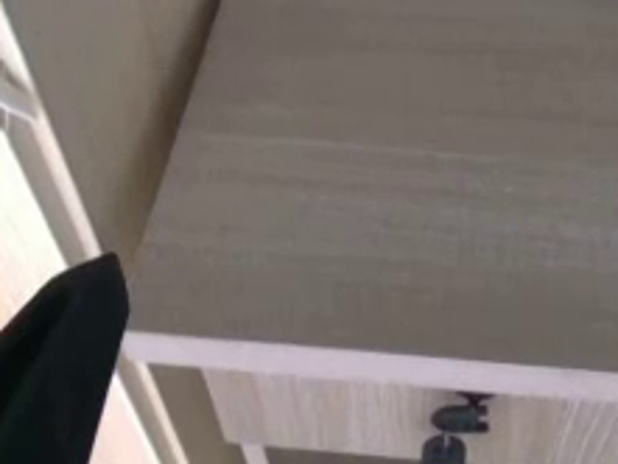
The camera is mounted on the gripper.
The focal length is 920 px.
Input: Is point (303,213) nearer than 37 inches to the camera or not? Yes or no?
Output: Yes.
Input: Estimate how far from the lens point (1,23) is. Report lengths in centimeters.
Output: ~38.3 centimeters.
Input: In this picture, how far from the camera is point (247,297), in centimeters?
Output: ~45.0 centimeters.
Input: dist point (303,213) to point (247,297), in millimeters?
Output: ~58 millimeters.
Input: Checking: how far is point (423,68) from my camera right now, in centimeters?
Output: ~54.7 centimeters.
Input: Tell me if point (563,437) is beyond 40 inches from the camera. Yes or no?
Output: No.
